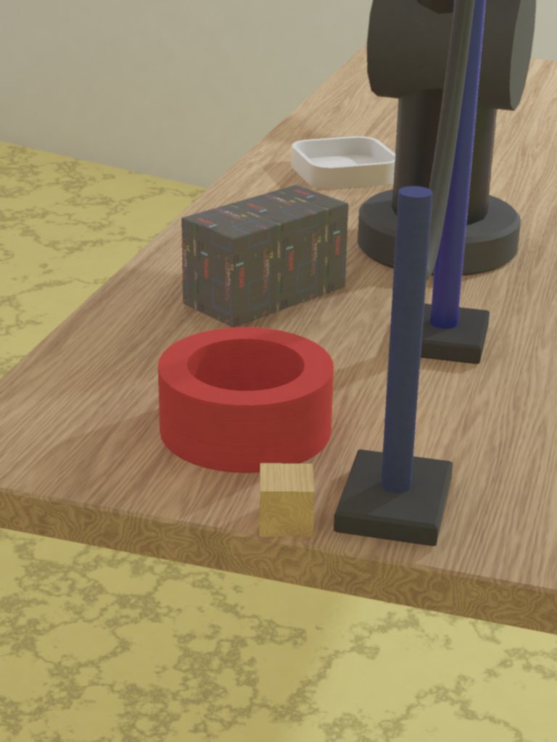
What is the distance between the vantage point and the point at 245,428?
0.802 metres

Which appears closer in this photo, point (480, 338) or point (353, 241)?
point (480, 338)

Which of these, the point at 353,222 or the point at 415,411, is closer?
the point at 415,411

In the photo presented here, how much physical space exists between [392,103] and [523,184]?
1.058ft

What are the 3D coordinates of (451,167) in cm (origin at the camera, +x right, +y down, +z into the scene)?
(10.9, -12.8, 82.5)

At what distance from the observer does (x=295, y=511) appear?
74.6 centimetres

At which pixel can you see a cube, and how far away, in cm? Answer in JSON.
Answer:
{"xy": [286, 500], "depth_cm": 74.2}

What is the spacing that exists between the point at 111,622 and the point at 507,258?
1.227 metres

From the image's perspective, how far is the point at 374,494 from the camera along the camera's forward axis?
0.768 meters

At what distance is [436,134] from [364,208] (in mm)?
105

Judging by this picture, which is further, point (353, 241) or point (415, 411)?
point (353, 241)

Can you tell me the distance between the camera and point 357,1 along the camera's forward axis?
11.714ft

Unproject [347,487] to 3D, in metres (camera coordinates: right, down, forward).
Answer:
(0.041, 0.069, 0.774)

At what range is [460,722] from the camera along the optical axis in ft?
6.357

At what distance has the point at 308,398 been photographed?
31.91 inches

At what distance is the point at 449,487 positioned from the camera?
2.617 feet

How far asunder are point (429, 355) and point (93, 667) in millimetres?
1240

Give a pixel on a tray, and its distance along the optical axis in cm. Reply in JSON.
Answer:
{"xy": [342, 157], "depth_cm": 139.0}

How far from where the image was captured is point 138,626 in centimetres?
212.9
